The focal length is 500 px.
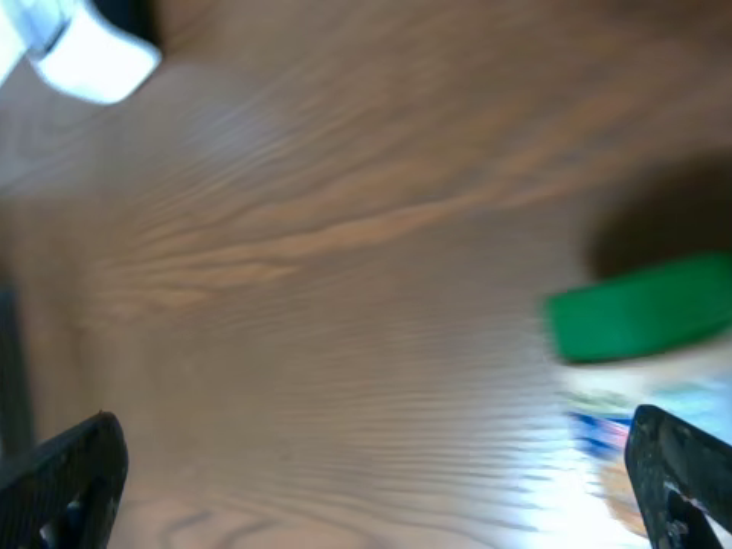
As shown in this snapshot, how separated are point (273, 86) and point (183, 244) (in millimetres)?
159

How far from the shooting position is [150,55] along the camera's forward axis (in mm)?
395

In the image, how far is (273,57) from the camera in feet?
1.077

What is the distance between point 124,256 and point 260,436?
0.759 feet

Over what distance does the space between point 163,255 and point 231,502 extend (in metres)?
0.217

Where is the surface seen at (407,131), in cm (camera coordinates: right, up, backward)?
(2.3, 7.8, -27.1)

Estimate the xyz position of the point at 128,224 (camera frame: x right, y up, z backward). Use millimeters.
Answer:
(-224, 47, -467)

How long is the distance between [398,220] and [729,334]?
0.553 ft

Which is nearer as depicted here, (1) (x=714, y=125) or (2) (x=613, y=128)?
(1) (x=714, y=125)

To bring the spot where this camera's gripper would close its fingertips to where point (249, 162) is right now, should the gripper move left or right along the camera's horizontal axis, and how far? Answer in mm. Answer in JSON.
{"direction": "left", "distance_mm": 83}

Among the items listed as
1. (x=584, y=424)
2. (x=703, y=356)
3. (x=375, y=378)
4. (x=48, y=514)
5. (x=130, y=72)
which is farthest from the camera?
(x=130, y=72)

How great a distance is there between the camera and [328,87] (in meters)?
0.301

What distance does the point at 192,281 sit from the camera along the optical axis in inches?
16.14

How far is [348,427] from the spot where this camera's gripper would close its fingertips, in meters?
0.233

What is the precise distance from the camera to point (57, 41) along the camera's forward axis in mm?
381

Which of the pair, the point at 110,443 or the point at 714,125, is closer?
the point at 110,443

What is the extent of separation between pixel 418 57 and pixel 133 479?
0.495 metres

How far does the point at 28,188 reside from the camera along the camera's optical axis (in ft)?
2.017

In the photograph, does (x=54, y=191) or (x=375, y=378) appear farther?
(x=54, y=191)

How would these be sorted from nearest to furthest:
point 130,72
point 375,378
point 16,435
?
point 375,378, point 130,72, point 16,435

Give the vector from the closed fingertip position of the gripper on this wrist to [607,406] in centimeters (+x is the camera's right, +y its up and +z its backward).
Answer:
(7.8, -0.8, -6.3)

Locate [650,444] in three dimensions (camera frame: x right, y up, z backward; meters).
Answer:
(0.050, -0.030, -0.086)

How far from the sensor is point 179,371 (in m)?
0.437

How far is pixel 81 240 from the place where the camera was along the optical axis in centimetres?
53.3

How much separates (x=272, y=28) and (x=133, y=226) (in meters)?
0.237

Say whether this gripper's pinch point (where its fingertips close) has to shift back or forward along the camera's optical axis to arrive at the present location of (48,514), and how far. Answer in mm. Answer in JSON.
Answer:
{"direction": "back", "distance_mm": 20}

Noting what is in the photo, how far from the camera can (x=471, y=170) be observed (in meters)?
0.250
